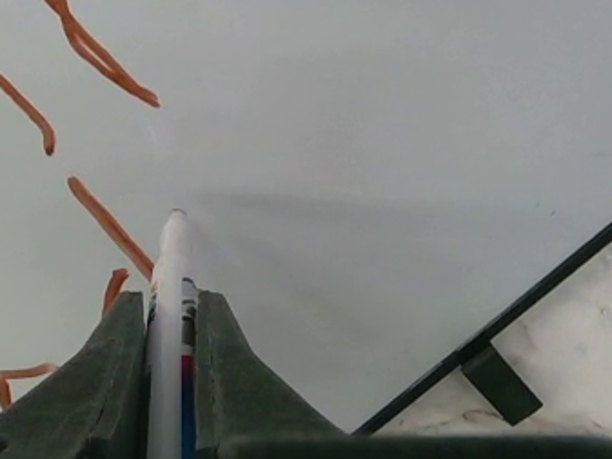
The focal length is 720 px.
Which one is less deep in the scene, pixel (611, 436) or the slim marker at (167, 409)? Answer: slim marker at (167, 409)
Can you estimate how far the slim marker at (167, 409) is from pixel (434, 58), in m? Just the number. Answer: 0.134
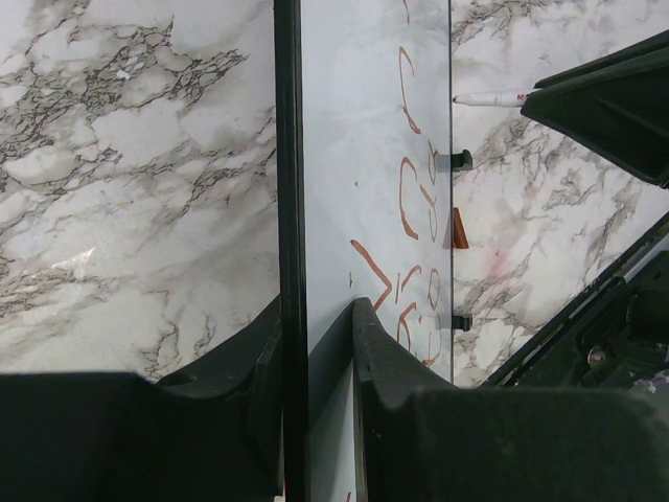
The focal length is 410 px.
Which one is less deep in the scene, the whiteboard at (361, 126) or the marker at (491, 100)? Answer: whiteboard
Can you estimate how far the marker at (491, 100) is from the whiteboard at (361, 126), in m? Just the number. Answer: 0.134
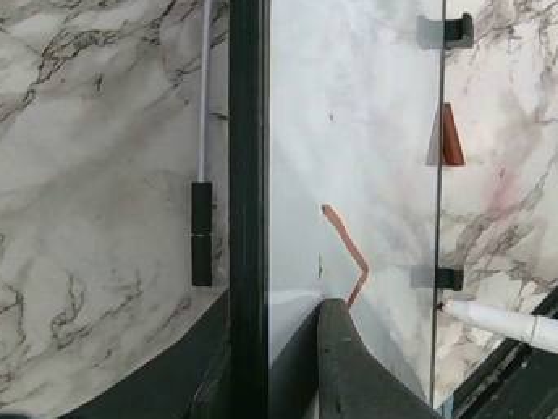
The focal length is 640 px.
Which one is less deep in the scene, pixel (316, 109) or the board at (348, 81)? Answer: pixel (316, 109)
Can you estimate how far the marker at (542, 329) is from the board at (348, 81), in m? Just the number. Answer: 0.100
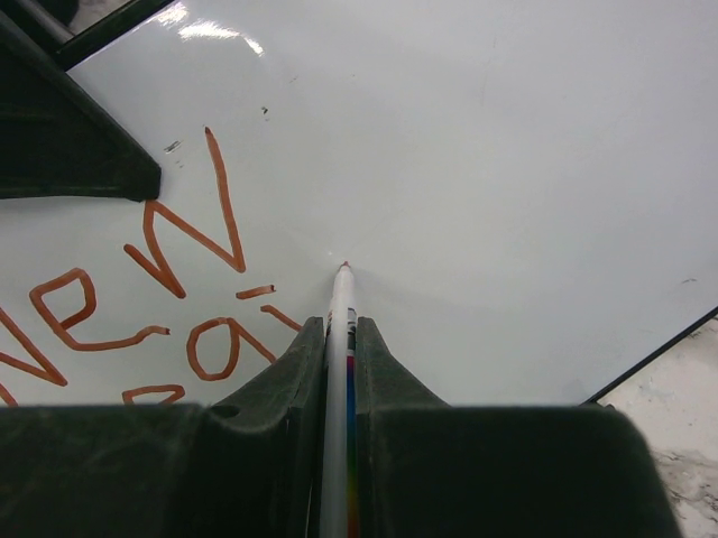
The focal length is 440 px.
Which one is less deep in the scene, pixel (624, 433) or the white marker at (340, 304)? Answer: pixel (624, 433)
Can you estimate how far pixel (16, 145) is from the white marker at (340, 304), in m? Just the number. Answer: 0.107
